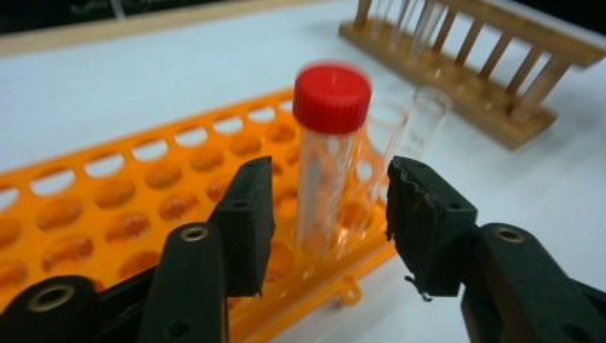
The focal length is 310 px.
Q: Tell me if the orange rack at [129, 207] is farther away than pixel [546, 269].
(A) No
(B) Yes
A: B
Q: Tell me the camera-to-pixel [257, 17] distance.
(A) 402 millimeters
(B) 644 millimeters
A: A
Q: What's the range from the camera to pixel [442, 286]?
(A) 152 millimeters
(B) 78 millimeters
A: B
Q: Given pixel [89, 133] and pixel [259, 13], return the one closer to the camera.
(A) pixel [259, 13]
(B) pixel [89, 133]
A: B
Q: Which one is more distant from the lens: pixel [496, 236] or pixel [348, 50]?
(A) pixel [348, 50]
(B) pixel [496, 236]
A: A
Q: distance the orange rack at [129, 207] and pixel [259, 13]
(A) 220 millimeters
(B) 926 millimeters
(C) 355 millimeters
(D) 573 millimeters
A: C
